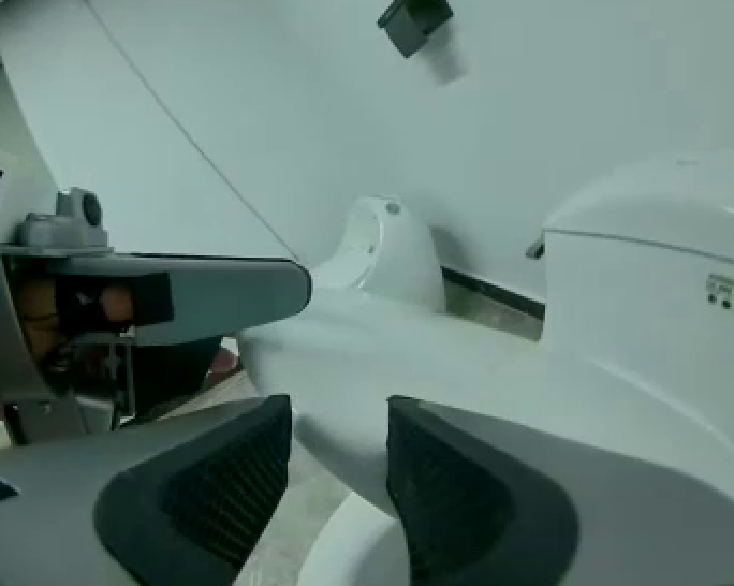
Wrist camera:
Could you check if the spot at pixel (612, 91) is closer to the camera than 20 cm? Reply YES or NO.
NO
Tell me the distance from the viewpoint to the spot at pixel (101, 116). Reply in plain English.
123.2 cm or so.
What's the as-the-crow-flies distance from the spot at pixel (101, 116) to the spot at pixel (612, 91)? Reply in plain English.
Roughly 211.9 cm.
